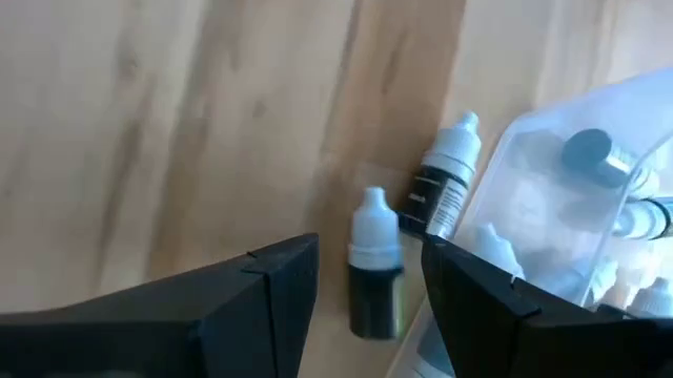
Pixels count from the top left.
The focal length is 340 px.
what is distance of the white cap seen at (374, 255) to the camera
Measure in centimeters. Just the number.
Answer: 10.0
